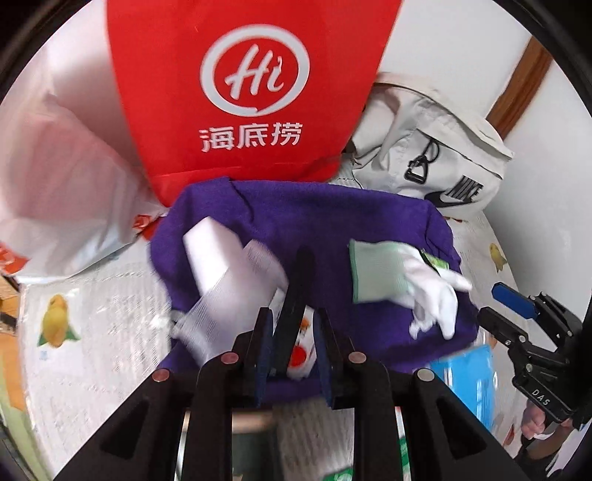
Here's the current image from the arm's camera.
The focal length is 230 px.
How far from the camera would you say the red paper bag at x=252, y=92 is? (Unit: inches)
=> 5.8 inches
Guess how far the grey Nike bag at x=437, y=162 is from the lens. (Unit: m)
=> 0.230 metres
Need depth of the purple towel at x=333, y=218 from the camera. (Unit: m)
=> 0.268 metres
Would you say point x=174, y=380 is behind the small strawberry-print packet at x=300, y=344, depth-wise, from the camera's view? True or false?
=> False
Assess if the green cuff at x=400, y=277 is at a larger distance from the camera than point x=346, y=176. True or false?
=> False
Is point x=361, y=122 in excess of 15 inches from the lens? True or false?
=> False
